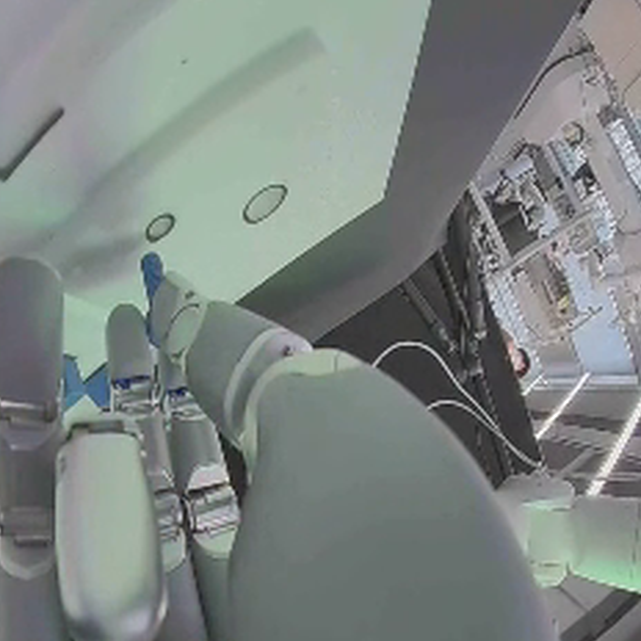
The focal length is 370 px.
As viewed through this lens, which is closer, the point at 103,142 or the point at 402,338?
the point at 103,142

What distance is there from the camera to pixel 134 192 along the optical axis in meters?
0.112

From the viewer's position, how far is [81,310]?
140 millimetres

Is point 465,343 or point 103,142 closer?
point 103,142

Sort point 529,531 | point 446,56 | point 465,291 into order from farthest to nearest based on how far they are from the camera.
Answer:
point 465,291 → point 529,531 → point 446,56

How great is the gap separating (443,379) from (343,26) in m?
0.641

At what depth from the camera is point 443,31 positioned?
0.478ft

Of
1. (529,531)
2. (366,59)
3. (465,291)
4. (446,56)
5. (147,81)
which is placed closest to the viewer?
(147,81)

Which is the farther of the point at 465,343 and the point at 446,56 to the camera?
the point at 465,343

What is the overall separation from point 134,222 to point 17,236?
1.63 inches

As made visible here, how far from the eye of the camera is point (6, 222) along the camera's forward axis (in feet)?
0.277

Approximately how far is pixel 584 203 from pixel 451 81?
11.281ft

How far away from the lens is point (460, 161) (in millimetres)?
308

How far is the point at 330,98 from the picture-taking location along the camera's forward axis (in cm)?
14.3

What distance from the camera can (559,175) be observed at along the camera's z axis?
112.89 inches

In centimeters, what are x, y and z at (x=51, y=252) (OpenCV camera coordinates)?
(-8.9, -2.3, 10.6)

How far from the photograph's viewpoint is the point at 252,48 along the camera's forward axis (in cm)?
10.0

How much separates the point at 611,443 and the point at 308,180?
485.0cm

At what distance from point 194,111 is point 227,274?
0.388 ft

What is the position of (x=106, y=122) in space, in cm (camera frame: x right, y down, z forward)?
(-5.4, -4.4, 8.5)

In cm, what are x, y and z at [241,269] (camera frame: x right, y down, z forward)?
(-4.7, -2.5, 22.5)

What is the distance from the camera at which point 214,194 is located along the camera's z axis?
145mm

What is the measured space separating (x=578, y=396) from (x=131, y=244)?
533.0 cm
